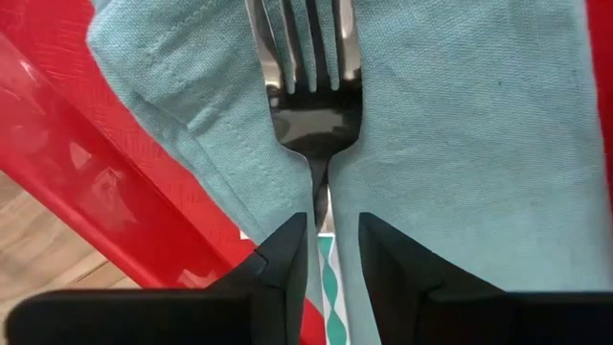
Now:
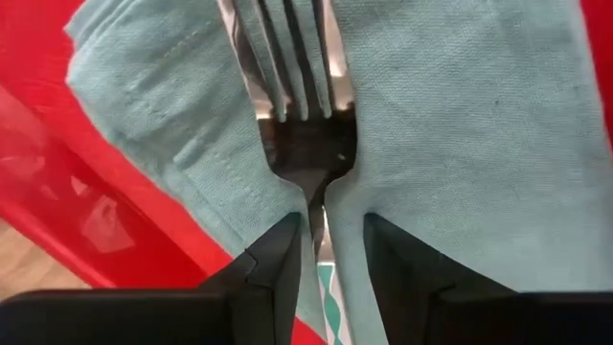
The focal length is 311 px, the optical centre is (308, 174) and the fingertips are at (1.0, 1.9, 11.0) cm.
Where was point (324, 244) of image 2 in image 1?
[325, 217]
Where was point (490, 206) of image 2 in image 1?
[487, 184]
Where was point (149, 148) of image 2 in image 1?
[165, 113]
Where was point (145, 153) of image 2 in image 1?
[160, 118]
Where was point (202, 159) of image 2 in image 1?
[215, 127]
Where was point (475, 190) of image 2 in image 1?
[474, 168]
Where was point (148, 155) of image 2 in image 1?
[164, 121]
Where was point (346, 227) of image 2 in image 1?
[348, 203]
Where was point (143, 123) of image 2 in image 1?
[161, 86]
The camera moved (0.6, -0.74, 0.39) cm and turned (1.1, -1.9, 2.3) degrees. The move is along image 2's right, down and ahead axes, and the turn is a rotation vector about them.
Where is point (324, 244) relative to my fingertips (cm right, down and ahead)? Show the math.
Match in image 1: (325, 217)
Lens distortion: small
Without the rotation = (325, 217) rotated by (-1.1, 1.9, -2.3) degrees = (337, 222)
Disparity in y = 222 − 244 = -22 px
Pixels from centre = 222 − 174 = 48 px
Depth = (focal length × move down − pixels from centre × move ahead) ÷ disparity = (311 × (-0.74) − 48 × 0.39) ÷ (-22) = (-230.14 − 18.72) ÷ (-22) = -248.86 ÷ (-22) = 11.3 cm
Right of the camera = (x − centre x) × depth ÷ focal length = (324 − 308) × 11.3 ÷ 311 = 0.6 cm
Down from the camera = (y − centre y) × depth ÷ focal length = (244 − 174) × 11.3 ÷ 311 = 2.5 cm
Offset = (right, down, depth) − fingertips = (0.6, 2.5, 11.3) − (1.0, 1.9, 11.0) = (-0.4, 0.6, 0.3) cm
Is that point where the fingertips would close? yes
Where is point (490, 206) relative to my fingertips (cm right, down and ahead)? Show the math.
Match in image 1: (487, 184)
Lens distortion: small
Without the rotation = (487, 184) rotated by (-1.1, 1.9, -2.3) degrees = (501, 183)
Disparity in y = 183 − 206 = -23 px
Pixels from centre = 183 − 174 = 9 px
Depth = (focal length × move down − pixels from centre × move ahead) ÷ disparity = (311 × (-0.74) − 9 × 0.39) ÷ (-23) = (-230.14 − 3.51) ÷ (-23) = -233.65 ÷ (-23) = 10.2 cm
Right of the camera = (x − centre x) × depth ÷ focal length = (490 − 308) × 10.2 ÷ 311 = 6.0 cm
Down from the camera = (y − centre y) × depth ÷ focal length = (206 − 174) × 10.2 ÷ 311 = 1.0 cm
Offset = (right, down, depth) − fingertips = (6.0, 1.0, 10.2) − (1.0, 1.9, 11.0) = (5.0, -0.9, -0.8) cm
Is that point where the fingertips would close? no
